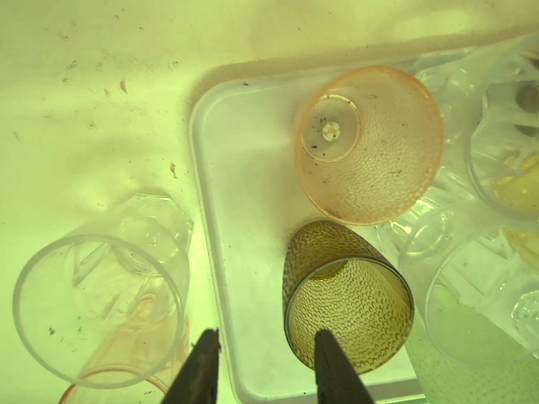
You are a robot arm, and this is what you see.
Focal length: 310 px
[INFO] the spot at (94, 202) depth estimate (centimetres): 23.2
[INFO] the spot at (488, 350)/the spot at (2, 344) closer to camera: spot at (488, 350)
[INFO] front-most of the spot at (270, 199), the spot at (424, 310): spot at (424, 310)
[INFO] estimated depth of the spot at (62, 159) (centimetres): 22.1
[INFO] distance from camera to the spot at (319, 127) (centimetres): 21.8
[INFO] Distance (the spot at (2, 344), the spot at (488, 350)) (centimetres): 36.0
